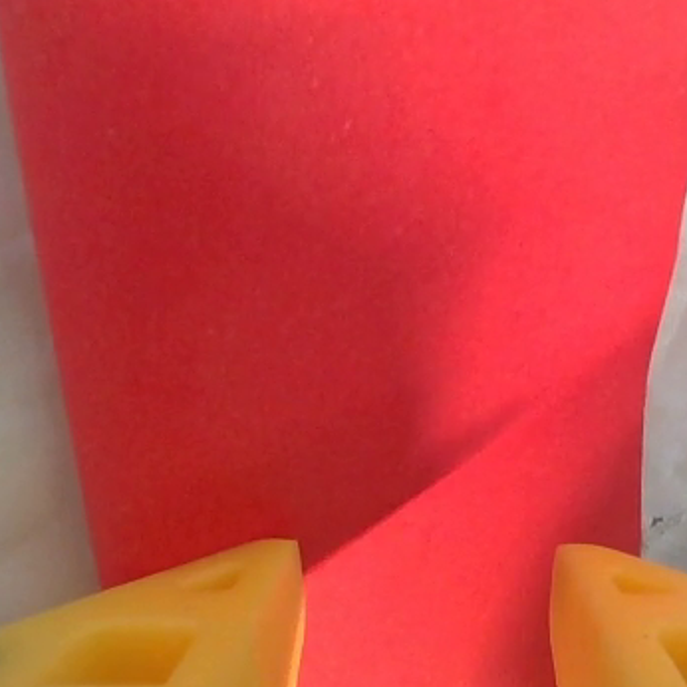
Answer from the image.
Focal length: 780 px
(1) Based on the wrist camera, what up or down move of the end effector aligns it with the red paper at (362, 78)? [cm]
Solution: 5.5 up
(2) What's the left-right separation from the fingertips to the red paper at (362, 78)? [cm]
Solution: 0.8 to the left
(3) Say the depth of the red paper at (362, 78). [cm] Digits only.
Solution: 8.7
